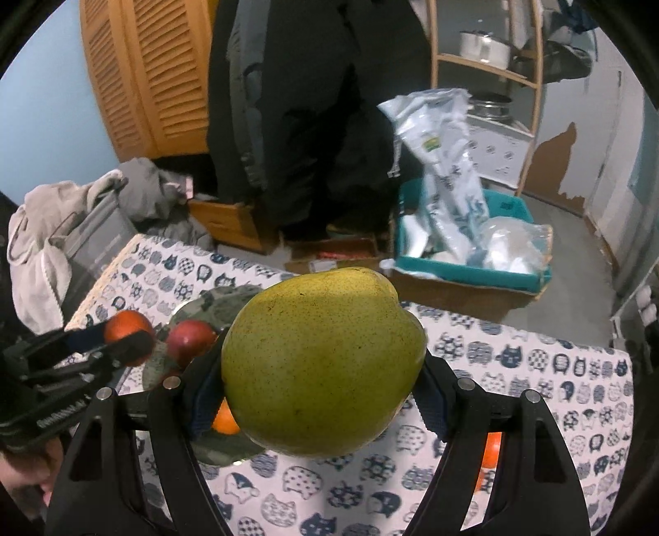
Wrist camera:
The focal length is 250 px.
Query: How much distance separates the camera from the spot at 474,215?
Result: 17.5 inches
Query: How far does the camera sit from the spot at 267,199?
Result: 21.9 inches
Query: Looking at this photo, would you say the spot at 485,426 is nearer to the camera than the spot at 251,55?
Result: yes
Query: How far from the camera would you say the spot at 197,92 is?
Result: 20.4 inches
